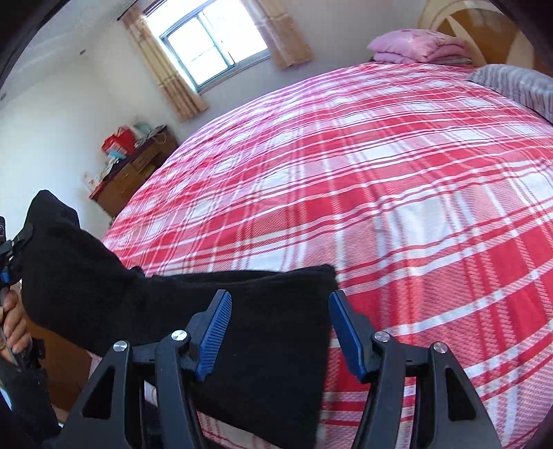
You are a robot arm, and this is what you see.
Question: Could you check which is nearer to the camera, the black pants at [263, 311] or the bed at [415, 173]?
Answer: black pants

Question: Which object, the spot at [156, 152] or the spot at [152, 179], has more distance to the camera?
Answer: spot at [156, 152]

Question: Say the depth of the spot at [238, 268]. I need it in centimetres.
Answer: 24.2

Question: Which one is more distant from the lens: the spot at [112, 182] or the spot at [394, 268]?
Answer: spot at [112, 182]

